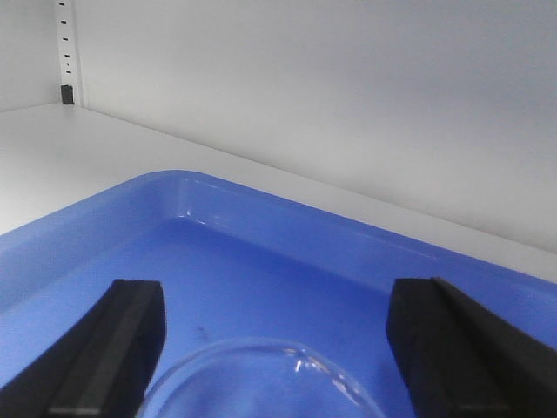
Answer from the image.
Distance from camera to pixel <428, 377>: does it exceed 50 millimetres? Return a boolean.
true

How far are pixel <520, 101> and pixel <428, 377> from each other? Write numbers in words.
three hundred twenty-seven millimetres

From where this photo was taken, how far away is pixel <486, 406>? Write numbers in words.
sixty-eight millimetres

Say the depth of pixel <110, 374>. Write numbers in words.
eighty-one millimetres

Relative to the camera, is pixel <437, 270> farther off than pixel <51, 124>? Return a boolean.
false

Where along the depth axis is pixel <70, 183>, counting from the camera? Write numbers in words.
three hundred sixty-nine millimetres

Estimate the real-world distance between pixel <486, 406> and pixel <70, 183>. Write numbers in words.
three hundred sixty-nine millimetres

